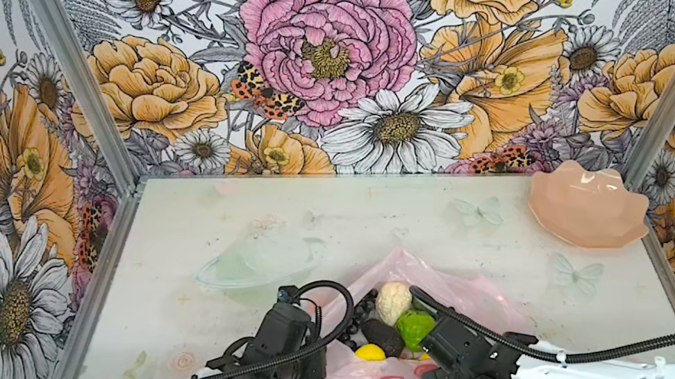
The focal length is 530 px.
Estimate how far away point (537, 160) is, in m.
1.254
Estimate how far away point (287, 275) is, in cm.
109.3
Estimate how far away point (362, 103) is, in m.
1.117
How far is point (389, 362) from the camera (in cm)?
87.8
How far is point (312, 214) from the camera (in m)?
1.176
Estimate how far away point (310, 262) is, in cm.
109.4
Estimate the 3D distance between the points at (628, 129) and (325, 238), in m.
0.720
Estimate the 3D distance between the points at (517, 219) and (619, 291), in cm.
25.0
